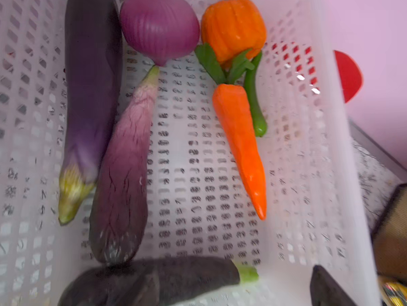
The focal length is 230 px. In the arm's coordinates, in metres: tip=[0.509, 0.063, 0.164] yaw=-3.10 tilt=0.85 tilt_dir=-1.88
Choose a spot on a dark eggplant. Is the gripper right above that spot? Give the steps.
Dark eggplant: at (188, 276)
Spot straight below the gripper: (180, 249)
Gap right in the image ≈ 0.003 m
Gap up in the image ≈ -0.016 m
Image right, in the arm's axes = (cos(yaw), sin(yaw)) = (cos(-3.10), sin(-3.10)) = (-0.999, -0.042)
Image up, in the arm's axes = (-sin(yaw), cos(yaw)) = (0.042, -0.999)
Move = gap right × image right + gap up × image up = 0.003 × (-0.999, -0.042) + (-0.016) × (0.042, -0.999) = (-0.004, 0.016) m
Target = tip + move = (0.509, 0.063) + (-0.004, 0.016) = (0.505, 0.079) m
Length of the move = √((-0.004)² + 0.016²) = 0.016 m
Lined up (within 0.02 m)? 0.016 < 0.02, so yes
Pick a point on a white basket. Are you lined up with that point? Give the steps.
White basket: at (307, 110)
Spot straight below the gripper: (180, 249)
Gap right in the image ≈ 0.103 m
Gap up in the image ≈ 0.120 m
Image right, in the arm's axes = (cos(yaw), sin(yaw)) = (cos(-3.10), sin(-3.10)) = (-0.999, -0.042)
Image up, in the arm's axes = (-sin(yaw), cos(yaw)) = (0.042, -0.999)
Move = gap right × image right + gap up × image up = 0.103 × (-0.999, -0.042) + 0.120 × (0.042, -0.999) = (-0.098, -0.124) m
Target = tip + move = (0.509, 0.063) + (-0.098, -0.124) = (0.411, -0.061) m
Length of the move = √((-0.098)² + (-0.124)²) = 0.158 m
Lined up (within 0.02 m)? 0.158 ≥ 0.02, so no
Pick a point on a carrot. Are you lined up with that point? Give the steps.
Carrot: at (242, 145)
Spot straight below the gripper: (180, 249)
Gap right in the image ≈ 0.053 m
Gap up in the image ≈ 0.094 m
Image right, in the arm's axes = (cos(yaw), sin(yaw)) = (cos(-3.10), sin(-3.10)) = (-0.999, -0.042)
Image up, in the arm's axes = (-sin(yaw), cos(yaw)) = (0.042, -0.999)
Move = gap right × image right + gap up × image up = 0.053 × (-0.999, -0.042) + 0.094 × (0.042, -0.999) = (-0.049, -0.096) m
Target = tip + move = (0.509, 0.063) + (-0.049, -0.096) = (0.460, -0.033) m
Length of the move = √((-0.049)² + (-0.096)²) = 0.108 m
Lined up (within 0.02 m)? 0.108 ≥ 0.02, so no
